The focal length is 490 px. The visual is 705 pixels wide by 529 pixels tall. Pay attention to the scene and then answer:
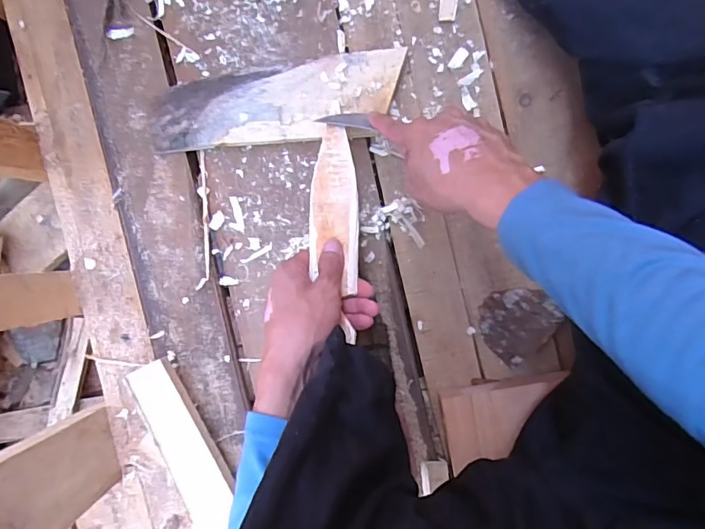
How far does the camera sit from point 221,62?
54.7 centimetres

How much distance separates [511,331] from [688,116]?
0.263m

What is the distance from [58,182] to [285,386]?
1.293 ft

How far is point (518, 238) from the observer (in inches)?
13.04

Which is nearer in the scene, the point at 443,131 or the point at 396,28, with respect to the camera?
the point at 443,131

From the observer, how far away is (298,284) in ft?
1.362

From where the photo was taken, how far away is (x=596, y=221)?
0.302m

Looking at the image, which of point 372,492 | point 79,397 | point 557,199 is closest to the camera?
point 372,492

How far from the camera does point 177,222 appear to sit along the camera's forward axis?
0.553 meters

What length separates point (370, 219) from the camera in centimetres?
54.3

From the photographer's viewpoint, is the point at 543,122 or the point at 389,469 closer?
the point at 389,469

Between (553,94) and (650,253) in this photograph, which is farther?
(553,94)

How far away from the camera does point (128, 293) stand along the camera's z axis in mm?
562

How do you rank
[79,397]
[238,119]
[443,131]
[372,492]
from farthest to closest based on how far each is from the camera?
1. [79,397]
2. [238,119]
3. [443,131]
4. [372,492]

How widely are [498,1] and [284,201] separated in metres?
0.322

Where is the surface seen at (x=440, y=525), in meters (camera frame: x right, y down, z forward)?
(0.058, 0.171, 0.319)

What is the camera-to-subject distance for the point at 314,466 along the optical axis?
26.6cm

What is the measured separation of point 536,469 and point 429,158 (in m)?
0.272

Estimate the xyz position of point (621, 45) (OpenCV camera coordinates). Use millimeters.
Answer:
(227, -185, 411)

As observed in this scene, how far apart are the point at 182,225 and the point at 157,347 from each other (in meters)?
0.143

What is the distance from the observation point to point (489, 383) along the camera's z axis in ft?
1.762

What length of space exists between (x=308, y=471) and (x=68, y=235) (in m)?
0.454

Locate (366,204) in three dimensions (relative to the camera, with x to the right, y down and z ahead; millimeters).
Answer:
(16, -67, 543)
